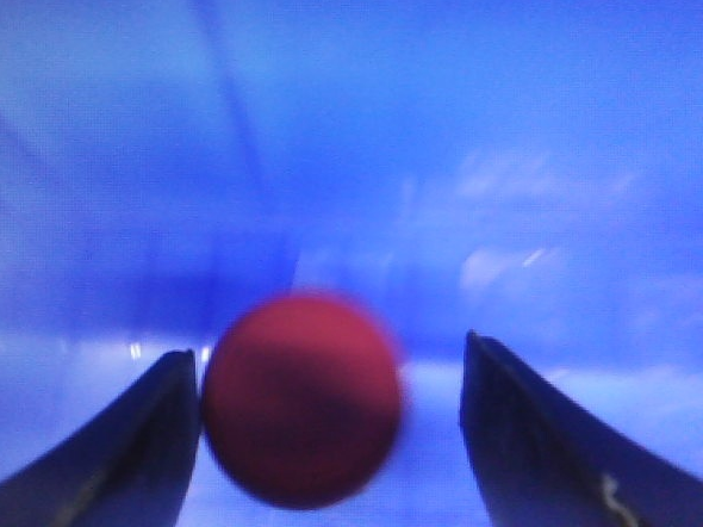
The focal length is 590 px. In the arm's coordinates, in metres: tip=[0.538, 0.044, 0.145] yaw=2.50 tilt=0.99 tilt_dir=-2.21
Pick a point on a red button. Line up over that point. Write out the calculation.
Red button: pixel (302, 400)
Where the gripper would land: (333, 388)
Offset right in the picture ≈ -0.006 m
Offset up in the picture ≈ -0.004 m
Picture right, in the arm's axes = (cos(yaw), sin(yaw)) = (cos(2.50), sin(2.50)) = (-0.801, 0.598)
Picture up, in the arm's axes = (-sin(yaw), cos(yaw)) = (-0.598, -0.801)
Move = offset right * picture right + offset up * picture up = -0.006 * (-0.801, 0.598) + (-0.004) * (-0.598, -0.801) = (0.007, 0.000) m
New position = tip + move = (0.538, 0.044) + (0.007, 0.000) = (0.545, 0.044) m
Distance to move = sqrt(0.007^2 + 0.000^2) = 0.007 m
Lined up already (within 0.02 m)? 0.007 < 0.02, so yes
